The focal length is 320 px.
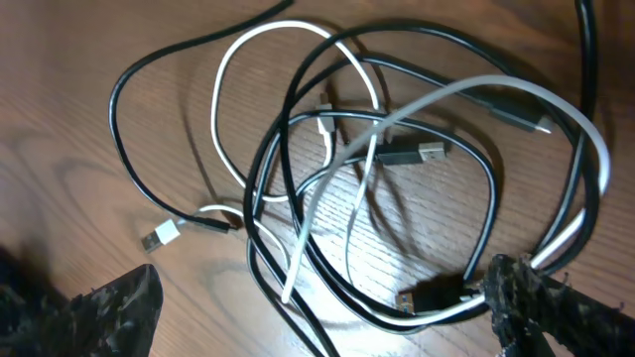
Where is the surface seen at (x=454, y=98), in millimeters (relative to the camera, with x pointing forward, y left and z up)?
(166, -73, 40)

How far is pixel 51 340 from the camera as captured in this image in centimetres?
5.8

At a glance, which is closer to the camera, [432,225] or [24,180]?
[432,225]

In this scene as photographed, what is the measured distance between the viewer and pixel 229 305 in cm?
25.9

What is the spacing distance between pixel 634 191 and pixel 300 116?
16.6 cm

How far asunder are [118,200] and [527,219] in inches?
12.62

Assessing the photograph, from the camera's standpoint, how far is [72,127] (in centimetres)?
31.0

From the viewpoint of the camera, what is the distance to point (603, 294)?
5.99 inches

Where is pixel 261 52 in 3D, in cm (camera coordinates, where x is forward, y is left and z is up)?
(20.9, 3.4, 8.1)

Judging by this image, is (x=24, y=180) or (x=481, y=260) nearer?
(x=481, y=260)

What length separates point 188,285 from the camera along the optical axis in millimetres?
277

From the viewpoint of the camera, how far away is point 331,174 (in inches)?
7.73

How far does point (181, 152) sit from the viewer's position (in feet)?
0.832

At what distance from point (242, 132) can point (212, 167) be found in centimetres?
3.9

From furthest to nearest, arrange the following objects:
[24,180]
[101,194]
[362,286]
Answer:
[24,180]
[101,194]
[362,286]

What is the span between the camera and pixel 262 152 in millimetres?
209

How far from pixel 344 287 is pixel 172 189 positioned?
0.162 metres
